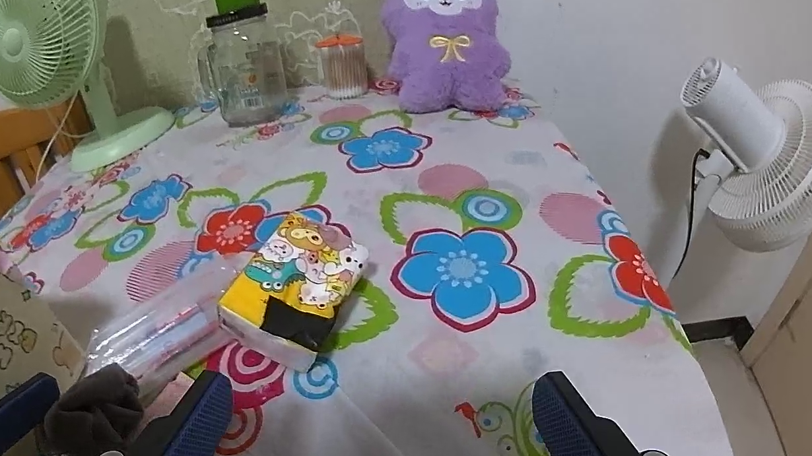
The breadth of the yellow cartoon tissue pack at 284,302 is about 4.9 cm.
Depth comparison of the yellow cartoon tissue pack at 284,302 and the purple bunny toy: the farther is the purple bunny toy.
